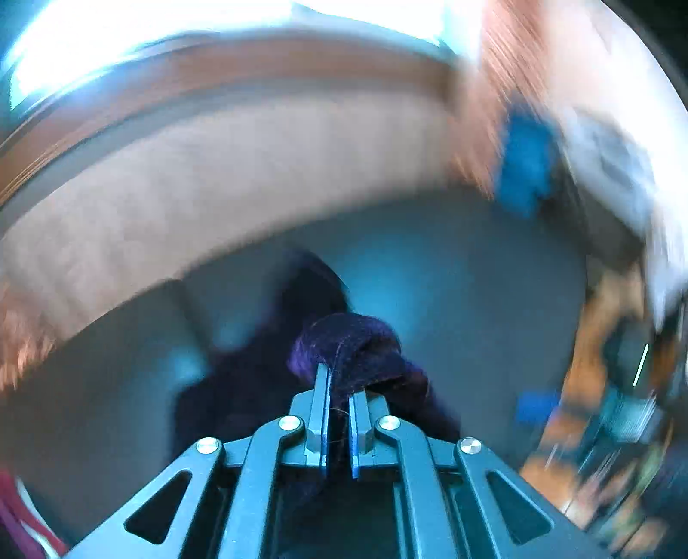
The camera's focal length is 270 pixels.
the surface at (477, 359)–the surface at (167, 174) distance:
63.7cm
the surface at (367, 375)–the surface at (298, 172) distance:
59.6cm
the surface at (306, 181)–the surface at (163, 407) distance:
58.6cm
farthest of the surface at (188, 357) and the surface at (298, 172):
The surface at (298, 172)
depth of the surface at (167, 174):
41.7cm
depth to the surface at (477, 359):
29.3cm
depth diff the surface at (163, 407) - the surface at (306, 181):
-38.1cm
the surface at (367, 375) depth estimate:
11.8cm
